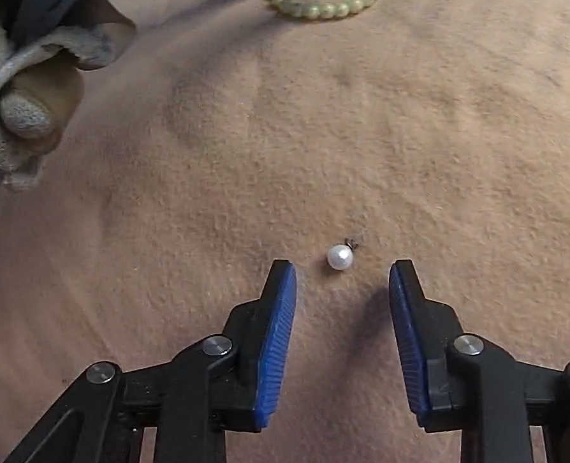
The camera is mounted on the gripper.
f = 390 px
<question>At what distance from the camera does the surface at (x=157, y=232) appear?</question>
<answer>The surface at (x=157, y=232) is at a depth of 16.6 centimetres.</answer>
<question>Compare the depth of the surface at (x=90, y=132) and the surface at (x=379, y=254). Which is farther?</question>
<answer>Checking the surface at (x=90, y=132) against the surface at (x=379, y=254), the farther from the camera turns out to be the surface at (x=90, y=132).</answer>
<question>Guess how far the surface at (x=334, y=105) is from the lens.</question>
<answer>From where the picture was taken, the surface at (x=334, y=105) is about 15.5 centimetres away.</answer>
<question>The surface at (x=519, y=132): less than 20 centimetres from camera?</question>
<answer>yep</answer>
